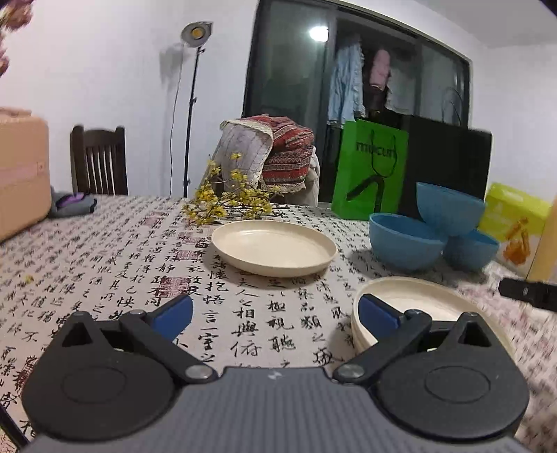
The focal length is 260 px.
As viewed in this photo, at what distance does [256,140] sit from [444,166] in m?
0.775

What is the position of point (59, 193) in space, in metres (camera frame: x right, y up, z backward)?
(-0.558, 0.099, -0.491)

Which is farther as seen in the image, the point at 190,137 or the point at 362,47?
the point at 362,47

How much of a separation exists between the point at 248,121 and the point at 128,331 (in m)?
1.240

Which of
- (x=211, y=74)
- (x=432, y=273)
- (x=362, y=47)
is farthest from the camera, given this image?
(x=362, y=47)

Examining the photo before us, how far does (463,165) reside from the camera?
57.4cm

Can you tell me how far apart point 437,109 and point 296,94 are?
1539mm

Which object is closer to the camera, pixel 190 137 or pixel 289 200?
pixel 289 200

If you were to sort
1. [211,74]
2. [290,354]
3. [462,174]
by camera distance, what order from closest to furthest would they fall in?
[290,354] < [462,174] < [211,74]

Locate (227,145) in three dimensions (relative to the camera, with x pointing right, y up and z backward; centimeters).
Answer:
(-23.1, 40.4, -116.4)

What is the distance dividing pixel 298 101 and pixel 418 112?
1244mm

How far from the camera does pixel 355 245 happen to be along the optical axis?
1.678ft

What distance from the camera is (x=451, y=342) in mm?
66

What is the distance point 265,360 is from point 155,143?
1.794 meters

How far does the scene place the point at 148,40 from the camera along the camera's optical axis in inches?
43.22

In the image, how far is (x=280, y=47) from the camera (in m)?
1.802

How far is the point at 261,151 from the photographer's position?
107.7cm

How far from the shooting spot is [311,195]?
1.325 m

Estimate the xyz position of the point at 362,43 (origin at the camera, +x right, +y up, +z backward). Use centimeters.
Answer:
(96.7, 213.5, -225.8)

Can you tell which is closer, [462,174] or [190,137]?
[462,174]

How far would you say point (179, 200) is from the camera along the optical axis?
2.267ft

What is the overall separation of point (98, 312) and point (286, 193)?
116.4 cm

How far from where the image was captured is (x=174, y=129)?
1652 mm
